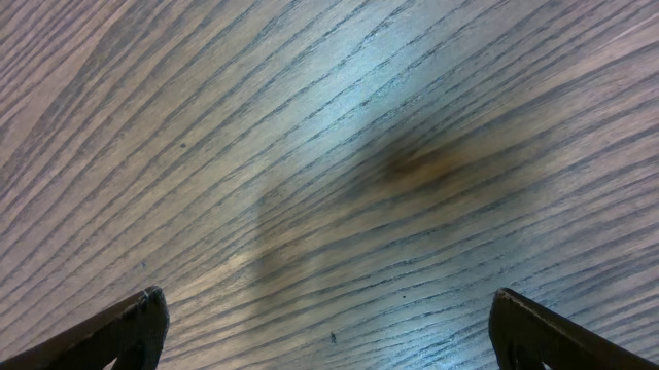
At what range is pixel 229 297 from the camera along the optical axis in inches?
6.29

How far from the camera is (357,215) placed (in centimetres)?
14.0

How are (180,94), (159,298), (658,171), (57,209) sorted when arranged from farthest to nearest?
(57,209) → (180,94) → (658,171) → (159,298)

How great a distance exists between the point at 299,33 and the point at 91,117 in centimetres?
11.0

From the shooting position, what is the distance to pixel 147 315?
0.085 m

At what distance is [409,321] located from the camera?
0.143 m

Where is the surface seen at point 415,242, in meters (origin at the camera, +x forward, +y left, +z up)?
(0.137, -0.036, -0.024)

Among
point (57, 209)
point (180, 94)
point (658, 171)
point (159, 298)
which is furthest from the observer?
point (57, 209)

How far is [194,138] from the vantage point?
15.1 centimetres

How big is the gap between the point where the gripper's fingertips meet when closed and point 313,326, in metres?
0.066

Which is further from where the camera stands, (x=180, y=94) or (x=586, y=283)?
(x=180, y=94)

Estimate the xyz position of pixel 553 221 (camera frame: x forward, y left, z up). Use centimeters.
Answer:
(12.5, -8.5, -1.4)

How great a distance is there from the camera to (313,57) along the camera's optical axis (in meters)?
0.134

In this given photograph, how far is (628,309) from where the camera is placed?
0.407 feet

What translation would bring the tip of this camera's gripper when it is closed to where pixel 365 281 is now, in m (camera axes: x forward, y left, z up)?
(0.049, -0.017, -0.007)

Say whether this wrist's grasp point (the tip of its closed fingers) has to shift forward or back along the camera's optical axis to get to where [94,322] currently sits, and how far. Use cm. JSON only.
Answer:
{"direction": "back", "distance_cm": 2.5}

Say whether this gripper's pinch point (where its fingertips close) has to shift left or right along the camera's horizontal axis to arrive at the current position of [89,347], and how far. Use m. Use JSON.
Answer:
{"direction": "left", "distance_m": 0.047}

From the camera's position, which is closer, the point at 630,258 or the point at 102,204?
the point at 630,258

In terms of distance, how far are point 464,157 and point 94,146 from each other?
0.562ft

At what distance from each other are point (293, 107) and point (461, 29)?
70mm

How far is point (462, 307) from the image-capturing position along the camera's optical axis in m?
0.137

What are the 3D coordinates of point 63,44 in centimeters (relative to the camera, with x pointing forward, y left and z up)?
(15.8, 12.5, 6.6)

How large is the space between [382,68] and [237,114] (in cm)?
6.4

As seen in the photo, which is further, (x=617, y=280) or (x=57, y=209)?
(x=57, y=209)

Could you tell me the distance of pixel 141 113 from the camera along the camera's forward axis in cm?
15.4

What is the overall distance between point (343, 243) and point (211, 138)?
7.4 centimetres

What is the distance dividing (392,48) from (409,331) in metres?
0.117
